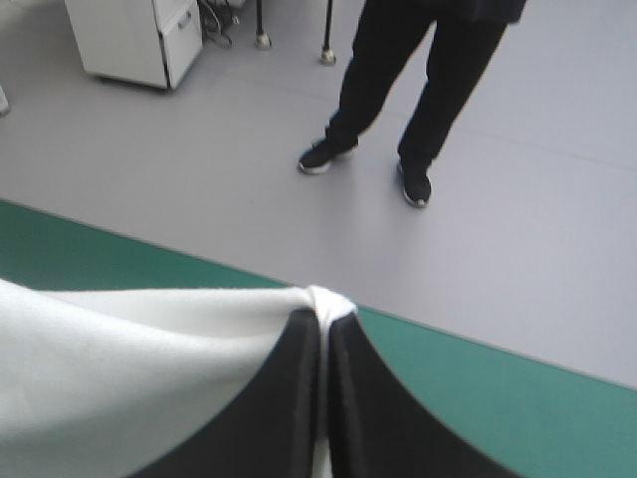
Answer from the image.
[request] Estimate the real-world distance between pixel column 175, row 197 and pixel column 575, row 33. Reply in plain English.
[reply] Roughly 2.69 metres in a straight line.
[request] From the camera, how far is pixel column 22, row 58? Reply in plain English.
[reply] Somewhere near 2.54 metres.
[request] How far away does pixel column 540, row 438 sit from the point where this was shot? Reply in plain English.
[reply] Looks like 0.52 metres.
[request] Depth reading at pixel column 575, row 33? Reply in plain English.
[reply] The depth is 3.11 metres.
